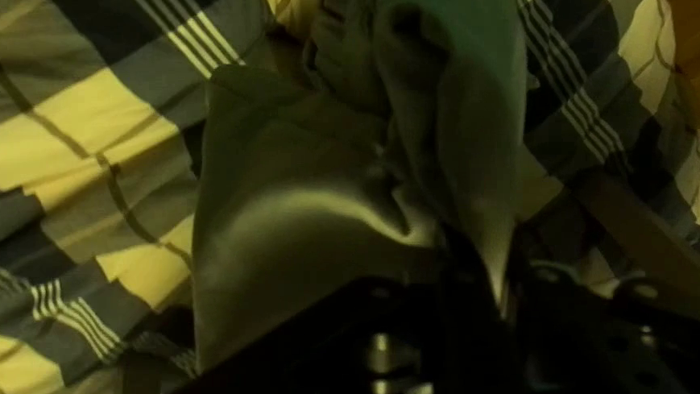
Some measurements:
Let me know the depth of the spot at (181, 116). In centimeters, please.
58.8 cm.

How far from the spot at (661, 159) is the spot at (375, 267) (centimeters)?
79.4 cm.

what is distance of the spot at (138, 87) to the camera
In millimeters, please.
544 mm.

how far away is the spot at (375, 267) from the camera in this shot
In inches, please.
6.0 in.

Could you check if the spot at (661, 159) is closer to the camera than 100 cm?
Yes.

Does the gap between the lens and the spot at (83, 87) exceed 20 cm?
Yes.

